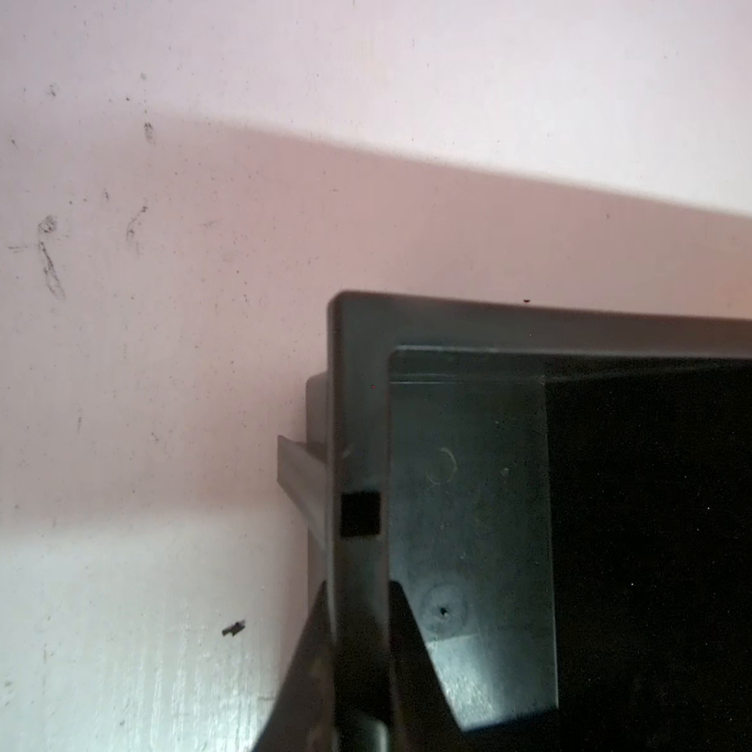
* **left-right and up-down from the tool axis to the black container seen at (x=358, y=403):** Right: 1 mm, up: 50 mm
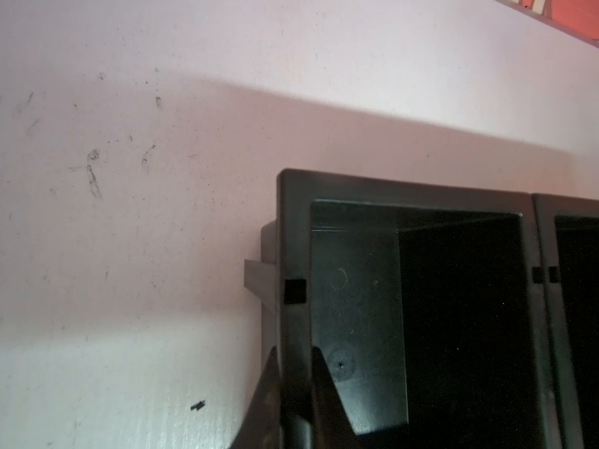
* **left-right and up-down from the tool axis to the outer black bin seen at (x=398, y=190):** Right: 42 mm, up: 54 mm
